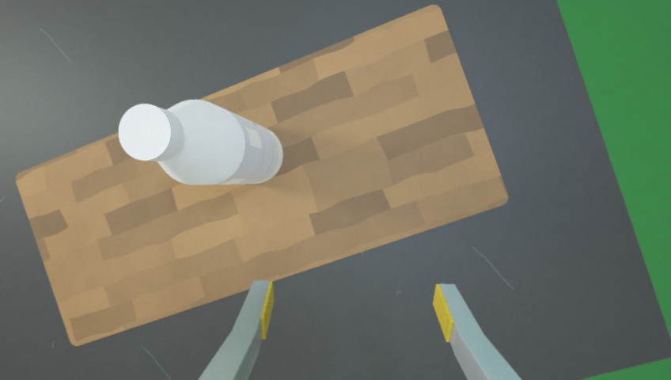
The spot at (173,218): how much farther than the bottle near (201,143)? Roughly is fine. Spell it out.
Sixteen centimetres
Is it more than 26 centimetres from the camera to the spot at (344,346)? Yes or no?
Yes
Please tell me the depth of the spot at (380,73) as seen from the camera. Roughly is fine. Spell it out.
Thirty-five centimetres
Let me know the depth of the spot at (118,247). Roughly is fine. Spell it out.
Thirty-nine centimetres
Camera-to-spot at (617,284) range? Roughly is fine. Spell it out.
Thirty-three centimetres
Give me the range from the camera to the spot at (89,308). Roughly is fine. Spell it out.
Forty centimetres
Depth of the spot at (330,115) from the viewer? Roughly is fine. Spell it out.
Thirty-six centimetres
